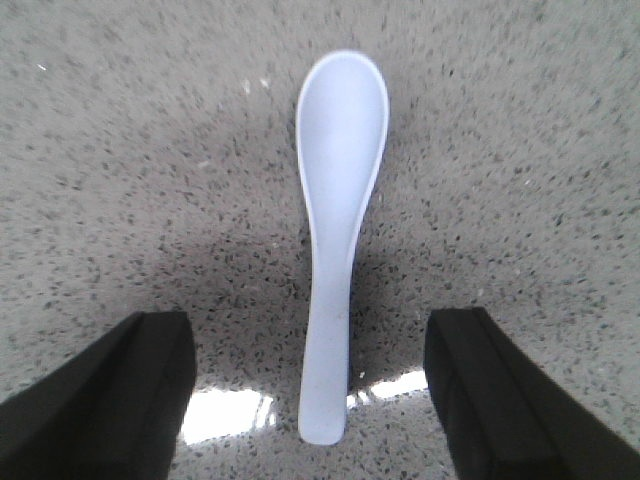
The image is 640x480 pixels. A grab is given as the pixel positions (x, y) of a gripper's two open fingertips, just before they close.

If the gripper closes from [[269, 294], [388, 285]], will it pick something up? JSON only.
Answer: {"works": true}

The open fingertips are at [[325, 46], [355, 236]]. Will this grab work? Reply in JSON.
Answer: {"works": false, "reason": "finger_hits_object"}

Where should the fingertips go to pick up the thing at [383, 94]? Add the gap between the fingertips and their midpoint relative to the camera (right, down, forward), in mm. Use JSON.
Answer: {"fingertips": [[283, 244], [386, 244]], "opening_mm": 44, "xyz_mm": [11, 10, 208]}

